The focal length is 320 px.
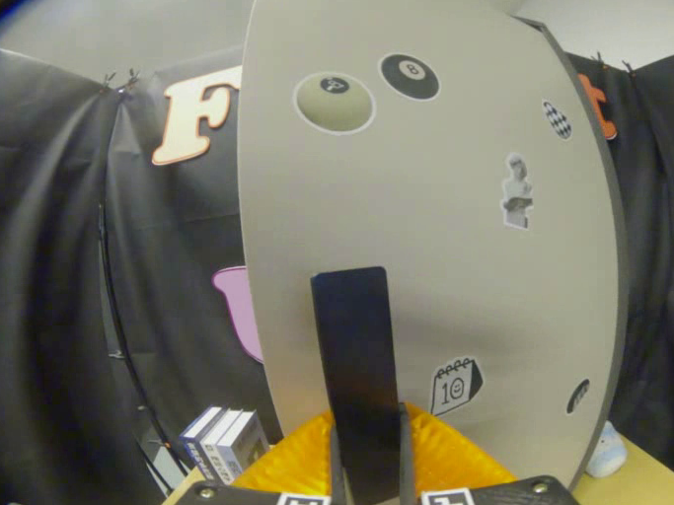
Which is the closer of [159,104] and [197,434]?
[197,434]

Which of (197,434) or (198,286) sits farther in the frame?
(198,286)

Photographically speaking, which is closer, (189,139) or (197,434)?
(197,434)

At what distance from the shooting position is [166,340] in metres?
0.72

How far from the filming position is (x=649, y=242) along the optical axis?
0.61 meters

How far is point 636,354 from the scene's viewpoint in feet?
2.06

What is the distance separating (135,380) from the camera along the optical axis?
69.5 cm

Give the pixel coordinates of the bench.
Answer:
[644, 497]

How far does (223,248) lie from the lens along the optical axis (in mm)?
706

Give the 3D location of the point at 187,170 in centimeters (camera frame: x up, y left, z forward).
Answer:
(23.5, 36.8, 70.9)

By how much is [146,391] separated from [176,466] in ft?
0.99

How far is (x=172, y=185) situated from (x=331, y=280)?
2.427 feet

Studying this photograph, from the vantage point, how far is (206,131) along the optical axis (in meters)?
0.70

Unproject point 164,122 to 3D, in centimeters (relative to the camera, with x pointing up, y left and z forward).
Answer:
(40.3, 46.6, 70.6)

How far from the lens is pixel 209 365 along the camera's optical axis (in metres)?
0.71

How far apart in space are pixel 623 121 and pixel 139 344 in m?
1.59

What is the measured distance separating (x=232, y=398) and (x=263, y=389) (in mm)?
101

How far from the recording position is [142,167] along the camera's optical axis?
721 mm
